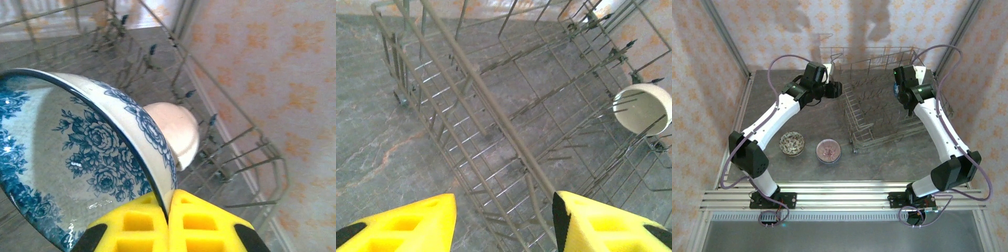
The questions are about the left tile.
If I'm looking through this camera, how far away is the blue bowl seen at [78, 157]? 0.142 meters or so.
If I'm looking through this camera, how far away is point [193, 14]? 0.518 meters or so.
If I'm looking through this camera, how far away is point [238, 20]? 0.412 meters or so.
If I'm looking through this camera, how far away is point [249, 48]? 0.409 meters or so.
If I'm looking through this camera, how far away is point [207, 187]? 0.395 meters or so.
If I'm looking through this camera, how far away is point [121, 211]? 0.072 meters or so.
